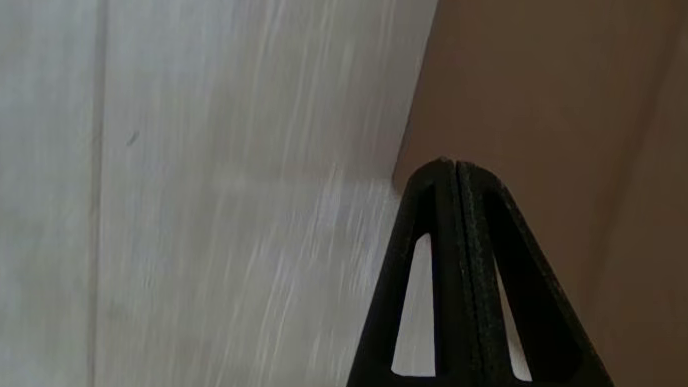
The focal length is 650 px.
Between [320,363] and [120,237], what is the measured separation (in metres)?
0.122

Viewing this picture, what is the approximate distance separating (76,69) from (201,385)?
0.156 m

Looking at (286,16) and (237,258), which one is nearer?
(286,16)

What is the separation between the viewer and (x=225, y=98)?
0.239 meters

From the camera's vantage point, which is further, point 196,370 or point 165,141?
point 196,370

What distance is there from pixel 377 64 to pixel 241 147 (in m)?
0.061

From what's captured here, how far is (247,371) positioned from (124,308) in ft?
0.230

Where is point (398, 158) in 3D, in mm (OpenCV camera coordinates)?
(23, -15, 275)

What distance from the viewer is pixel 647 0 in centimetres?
14.9

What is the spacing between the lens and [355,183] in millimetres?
277

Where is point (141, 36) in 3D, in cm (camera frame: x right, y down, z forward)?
(-6.5, -5.1, 21.9)

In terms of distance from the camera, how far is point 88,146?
9.11 inches

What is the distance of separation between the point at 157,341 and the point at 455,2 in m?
0.184

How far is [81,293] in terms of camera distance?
10.19 inches

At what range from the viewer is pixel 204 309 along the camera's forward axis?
28.3 centimetres

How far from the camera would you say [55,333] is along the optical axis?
0.264 m

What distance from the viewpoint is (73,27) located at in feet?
0.692

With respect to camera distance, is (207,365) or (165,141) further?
(207,365)

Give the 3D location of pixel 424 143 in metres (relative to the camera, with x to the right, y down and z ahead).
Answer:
(0.031, -0.019, 0.252)

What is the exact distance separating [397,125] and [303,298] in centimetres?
9.1

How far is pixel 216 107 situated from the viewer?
0.787ft
